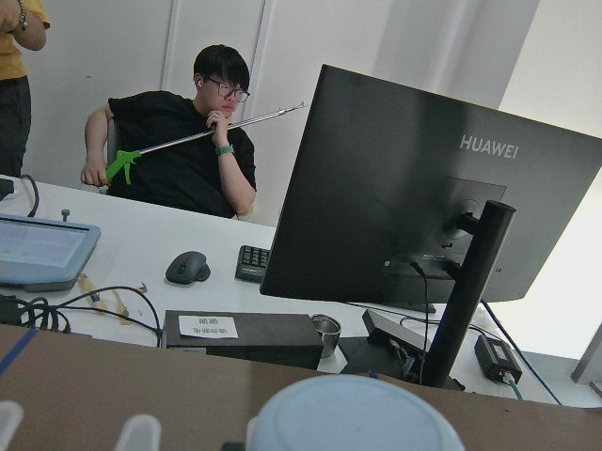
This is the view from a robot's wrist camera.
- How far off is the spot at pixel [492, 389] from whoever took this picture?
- 75.2 centimeters.
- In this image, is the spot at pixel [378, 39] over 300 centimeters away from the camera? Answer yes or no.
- No.
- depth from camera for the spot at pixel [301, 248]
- 58.2 centimeters.
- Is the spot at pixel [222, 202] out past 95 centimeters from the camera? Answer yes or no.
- Yes.
